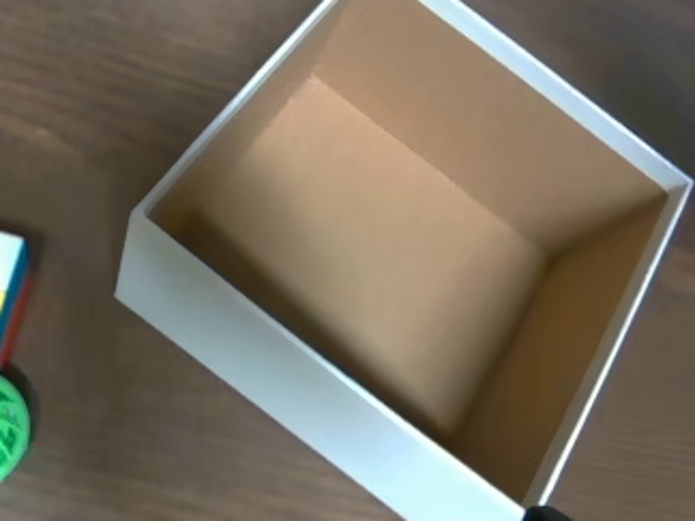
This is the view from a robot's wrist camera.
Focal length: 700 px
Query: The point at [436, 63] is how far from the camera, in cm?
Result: 36.6 centimetres
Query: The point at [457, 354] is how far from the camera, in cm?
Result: 39.3 centimetres
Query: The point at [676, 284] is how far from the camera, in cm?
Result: 46.8 centimetres
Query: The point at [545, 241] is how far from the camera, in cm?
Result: 42.9 centimetres
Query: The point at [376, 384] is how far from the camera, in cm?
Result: 36.9 centimetres
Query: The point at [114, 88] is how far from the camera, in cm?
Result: 37.2 centimetres
